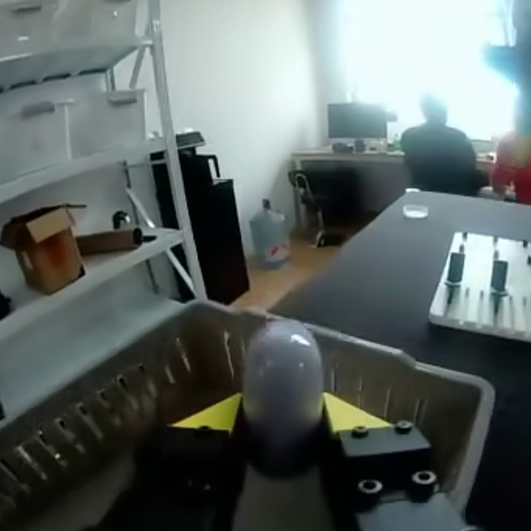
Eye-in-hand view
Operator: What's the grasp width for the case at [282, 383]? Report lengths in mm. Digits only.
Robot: 25
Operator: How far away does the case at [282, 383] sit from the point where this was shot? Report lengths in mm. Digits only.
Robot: 91
